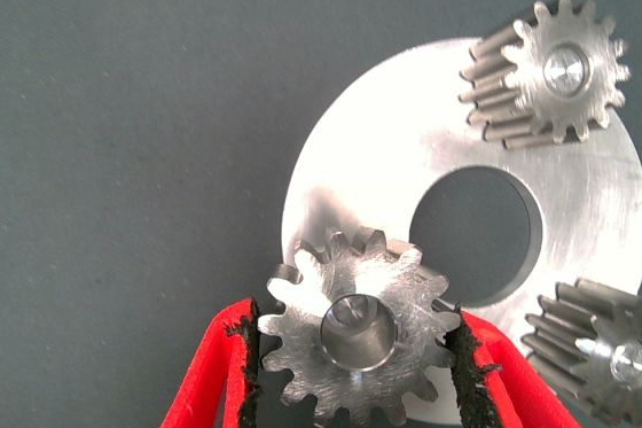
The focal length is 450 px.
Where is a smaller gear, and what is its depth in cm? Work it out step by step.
Location: (354, 328)
Opposite edges: (342, 407), (376, 231)
Span in the image = sqrt((376 - 342)^2 + (407 - 231)^2) = 179 px
Physical span: about 3.7 cm
Depth = focal length * physical span / span in the image = 450 * 3.7 / 179 = 9.3 cm
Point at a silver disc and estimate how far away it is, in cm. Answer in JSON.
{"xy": [590, 201], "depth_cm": 16.5}
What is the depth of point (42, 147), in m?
0.145
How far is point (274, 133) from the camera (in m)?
0.154
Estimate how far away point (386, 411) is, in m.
0.092
